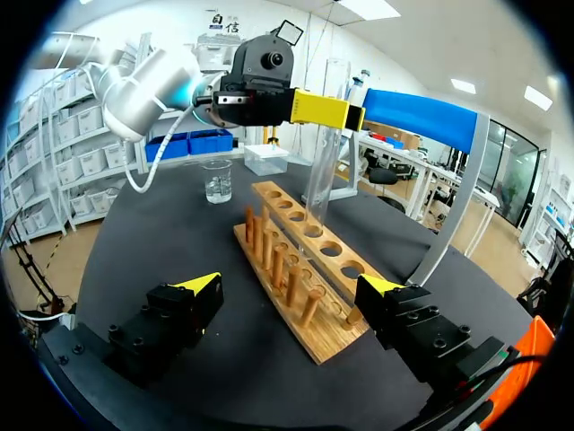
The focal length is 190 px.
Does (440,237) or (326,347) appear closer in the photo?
(326,347)

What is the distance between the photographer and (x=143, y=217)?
0.316 meters

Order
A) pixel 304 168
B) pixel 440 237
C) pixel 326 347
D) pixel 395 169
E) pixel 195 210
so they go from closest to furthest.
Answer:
pixel 326 347, pixel 440 237, pixel 195 210, pixel 304 168, pixel 395 169

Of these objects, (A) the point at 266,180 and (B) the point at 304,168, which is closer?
(A) the point at 266,180

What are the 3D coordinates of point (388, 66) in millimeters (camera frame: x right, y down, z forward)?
(2072, -3016, 2738)

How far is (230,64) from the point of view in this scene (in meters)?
1.333

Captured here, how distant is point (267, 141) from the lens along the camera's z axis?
1.766m

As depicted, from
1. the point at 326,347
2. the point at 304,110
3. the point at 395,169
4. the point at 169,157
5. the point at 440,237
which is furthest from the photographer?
the point at 395,169

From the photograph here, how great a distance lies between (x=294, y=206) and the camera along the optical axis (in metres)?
0.235

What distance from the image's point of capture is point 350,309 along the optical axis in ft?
0.620

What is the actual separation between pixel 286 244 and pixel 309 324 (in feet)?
0.441

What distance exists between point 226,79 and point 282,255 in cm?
21.0

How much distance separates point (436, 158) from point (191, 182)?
6120mm

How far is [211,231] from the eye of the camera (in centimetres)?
31.0

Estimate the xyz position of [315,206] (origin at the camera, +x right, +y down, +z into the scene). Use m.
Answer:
(0.023, -0.003, 0.177)

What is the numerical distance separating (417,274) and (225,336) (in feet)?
0.859

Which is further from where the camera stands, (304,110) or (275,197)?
(275,197)

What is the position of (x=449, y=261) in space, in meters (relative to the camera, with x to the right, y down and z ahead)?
(0.321, 0.105, 0.270)

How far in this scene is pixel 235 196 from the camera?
0.428 m

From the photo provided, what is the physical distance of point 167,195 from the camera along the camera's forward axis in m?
0.406

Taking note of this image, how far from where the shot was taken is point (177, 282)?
0.677 feet

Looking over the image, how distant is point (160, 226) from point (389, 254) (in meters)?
0.426

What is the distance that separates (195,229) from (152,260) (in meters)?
0.103
